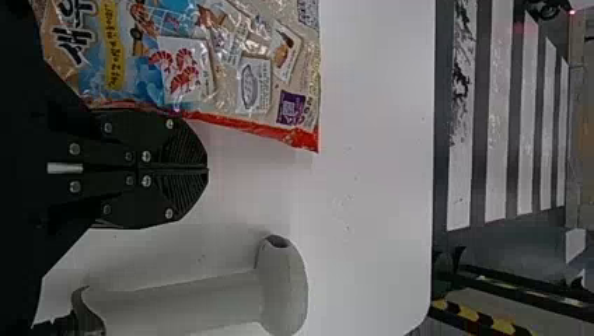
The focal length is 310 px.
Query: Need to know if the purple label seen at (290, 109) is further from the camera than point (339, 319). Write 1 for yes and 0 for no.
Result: 0
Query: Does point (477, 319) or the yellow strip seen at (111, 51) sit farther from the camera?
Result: point (477, 319)
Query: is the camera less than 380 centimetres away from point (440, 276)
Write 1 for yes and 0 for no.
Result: 1
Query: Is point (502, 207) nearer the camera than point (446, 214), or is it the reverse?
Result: point (446, 214)
